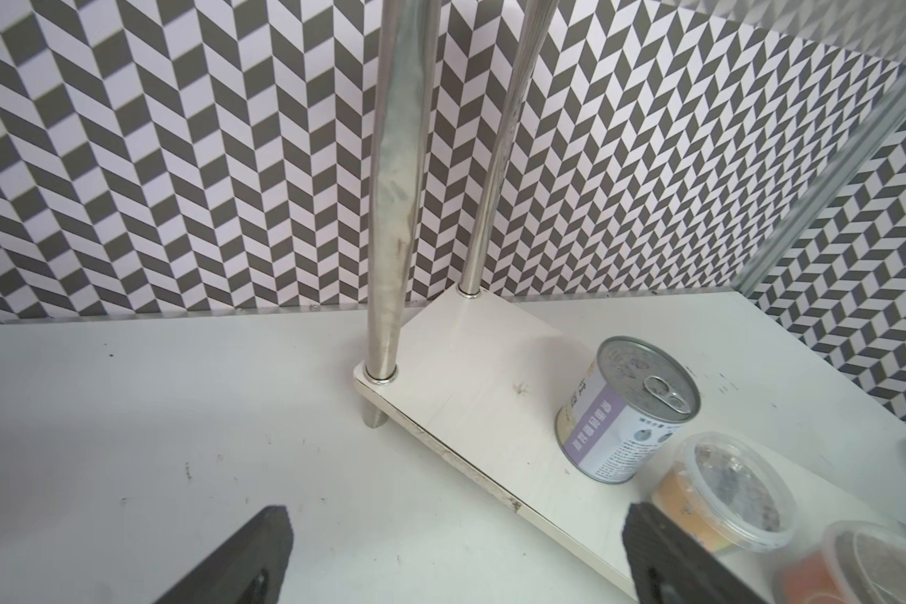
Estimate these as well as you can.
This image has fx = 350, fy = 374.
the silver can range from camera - 247 mm
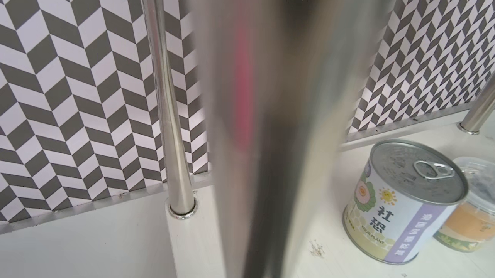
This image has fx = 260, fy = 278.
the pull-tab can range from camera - 203 mm
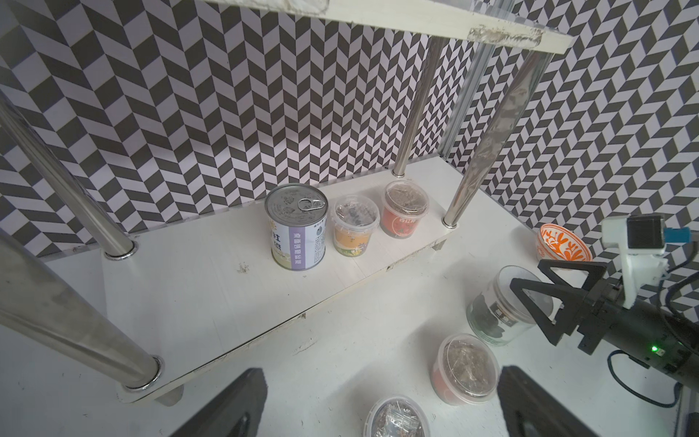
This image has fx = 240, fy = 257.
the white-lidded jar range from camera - 352 mm
